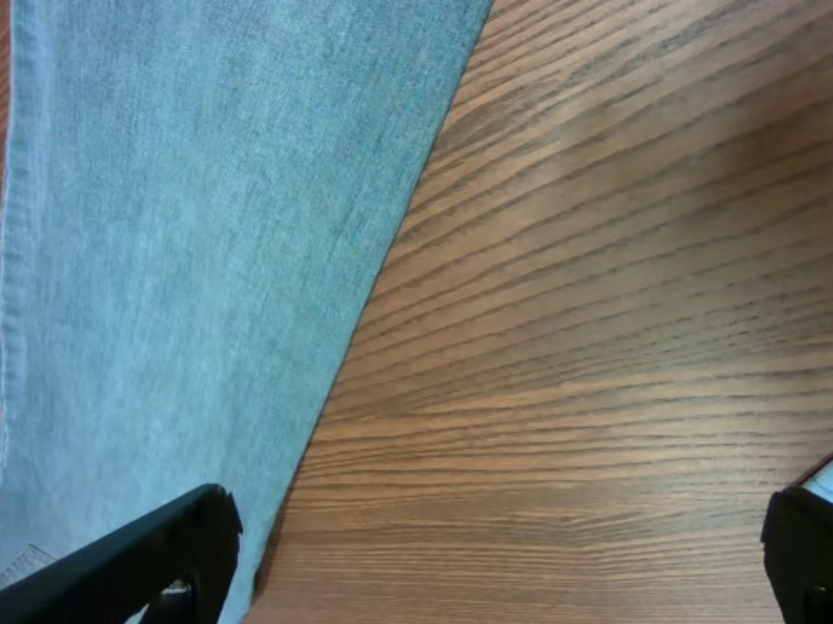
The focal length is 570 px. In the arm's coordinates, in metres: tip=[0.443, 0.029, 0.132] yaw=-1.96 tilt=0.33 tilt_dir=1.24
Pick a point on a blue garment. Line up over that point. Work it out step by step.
Blue garment: at (224, 123)
Where the gripper would land: (621, 253)
Gap right in the image ≈ -0.181 m
Gap up in the image ≈ 0.038 m
Image right, in the arm's axes = (cos(yaw), sin(yaw)) = (cos(-1.96), sin(-1.96)) = (-0.379, -0.925)
Image up, in the arm's axes = (-sin(yaw), cos(yaw)) = (0.925, -0.379)
Move = gap right × image right + gap up × image up = -0.181 × (-0.379, -0.925) + 0.038 × (0.925, -0.379) = (0.104, 0.153) m
Target = tip + move = (0.443, 0.029) + (0.104, 0.153) = (0.547, 0.182) m
Distance to move = √(0.104² + 0.153²) = 0.185 m
Lined up before moving (within 0.02 m)? 0.185 ≥ 0.02, so no
